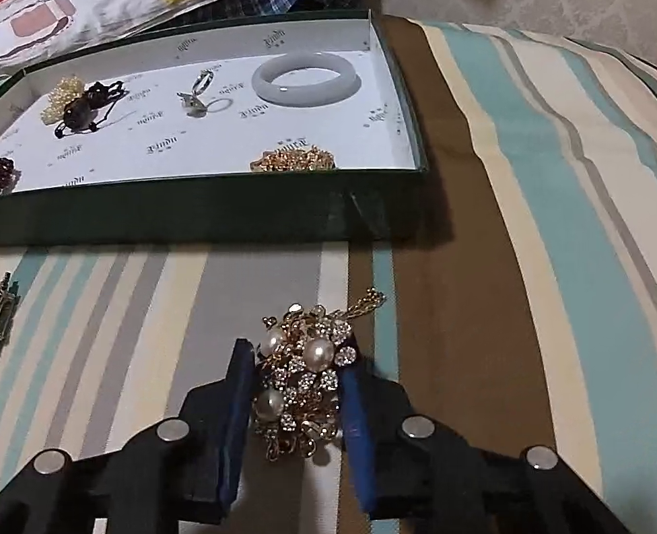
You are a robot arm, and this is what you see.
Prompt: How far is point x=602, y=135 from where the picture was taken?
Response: 21.2cm

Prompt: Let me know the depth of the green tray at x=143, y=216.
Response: 15.1cm

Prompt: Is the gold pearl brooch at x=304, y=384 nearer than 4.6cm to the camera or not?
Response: no

